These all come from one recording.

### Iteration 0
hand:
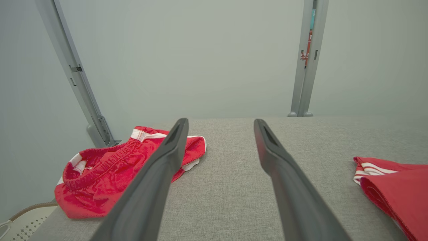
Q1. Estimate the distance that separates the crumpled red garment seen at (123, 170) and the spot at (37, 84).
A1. 562 millimetres.

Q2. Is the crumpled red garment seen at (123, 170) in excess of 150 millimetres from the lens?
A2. Yes.


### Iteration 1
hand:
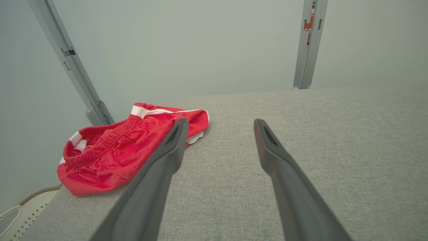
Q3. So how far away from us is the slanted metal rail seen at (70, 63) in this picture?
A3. 676 millimetres.

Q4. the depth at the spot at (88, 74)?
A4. 758 millimetres.

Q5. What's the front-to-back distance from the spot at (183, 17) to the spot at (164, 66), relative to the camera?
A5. 109 millimetres.


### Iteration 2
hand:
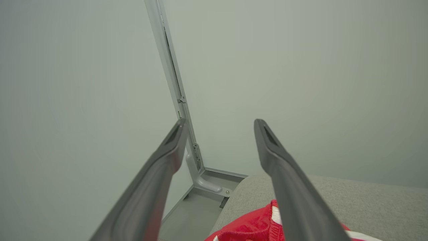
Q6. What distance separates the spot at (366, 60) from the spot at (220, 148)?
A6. 651 millimetres.

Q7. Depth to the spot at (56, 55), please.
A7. 370 millimetres.

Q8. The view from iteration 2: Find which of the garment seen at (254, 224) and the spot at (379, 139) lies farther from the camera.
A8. The spot at (379, 139).


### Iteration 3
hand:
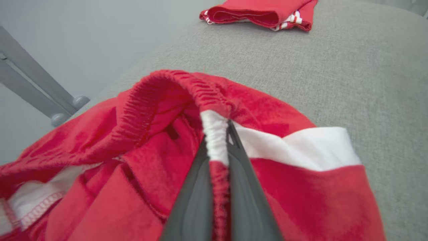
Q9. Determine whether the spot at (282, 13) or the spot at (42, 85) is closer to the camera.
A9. The spot at (282, 13).

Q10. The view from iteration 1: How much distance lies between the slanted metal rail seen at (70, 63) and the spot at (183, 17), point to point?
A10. 531 millimetres.

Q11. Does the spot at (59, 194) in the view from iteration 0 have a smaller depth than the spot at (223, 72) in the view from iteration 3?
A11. No.

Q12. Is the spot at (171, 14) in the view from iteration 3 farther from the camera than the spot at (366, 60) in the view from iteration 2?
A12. Yes.

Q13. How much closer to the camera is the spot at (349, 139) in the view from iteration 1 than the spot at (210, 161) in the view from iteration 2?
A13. 664 millimetres.

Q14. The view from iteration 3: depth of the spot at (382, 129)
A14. 137 millimetres.

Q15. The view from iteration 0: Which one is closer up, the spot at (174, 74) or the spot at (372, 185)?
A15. The spot at (372, 185).

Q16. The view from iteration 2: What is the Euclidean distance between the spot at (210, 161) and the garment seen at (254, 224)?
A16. 656 millimetres.

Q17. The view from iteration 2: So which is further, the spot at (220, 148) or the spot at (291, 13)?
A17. The spot at (220, 148).

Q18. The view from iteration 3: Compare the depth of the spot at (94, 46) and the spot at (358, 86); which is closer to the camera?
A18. The spot at (358, 86).

